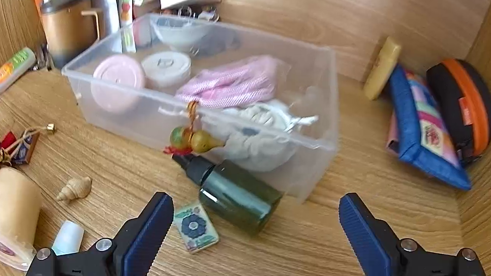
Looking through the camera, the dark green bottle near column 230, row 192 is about 17 cm away.
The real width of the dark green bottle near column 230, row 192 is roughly 4 cm.
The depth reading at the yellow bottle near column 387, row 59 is 29 cm.
